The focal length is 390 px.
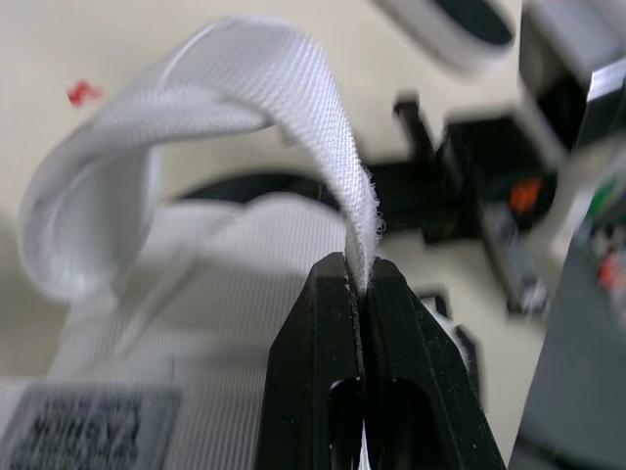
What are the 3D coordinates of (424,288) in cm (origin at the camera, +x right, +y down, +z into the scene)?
(5.8, 2.8, 20.3)

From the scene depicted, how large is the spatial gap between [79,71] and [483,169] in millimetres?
193

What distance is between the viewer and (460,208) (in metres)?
0.164

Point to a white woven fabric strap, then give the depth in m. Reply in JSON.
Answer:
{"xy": [285, 88], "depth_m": 0.067}

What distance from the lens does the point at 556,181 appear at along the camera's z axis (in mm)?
150

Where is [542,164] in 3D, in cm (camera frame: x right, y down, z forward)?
(8.7, -2.7, 14.7)

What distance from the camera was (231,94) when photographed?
0.214ft

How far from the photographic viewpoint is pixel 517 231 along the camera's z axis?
16.1cm

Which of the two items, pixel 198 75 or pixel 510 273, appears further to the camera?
pixel 510 273

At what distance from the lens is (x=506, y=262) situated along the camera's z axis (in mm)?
144

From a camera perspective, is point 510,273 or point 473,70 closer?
point 510,273

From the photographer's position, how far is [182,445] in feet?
0.220

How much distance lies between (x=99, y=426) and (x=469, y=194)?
14.1cm

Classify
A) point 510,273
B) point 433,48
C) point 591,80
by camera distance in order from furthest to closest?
point 433,48 → point 510,273 → point 591,80

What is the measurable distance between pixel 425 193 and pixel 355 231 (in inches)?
4.26

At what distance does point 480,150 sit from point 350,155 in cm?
9.7

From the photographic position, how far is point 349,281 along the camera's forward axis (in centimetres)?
7.4

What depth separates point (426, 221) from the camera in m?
0.171
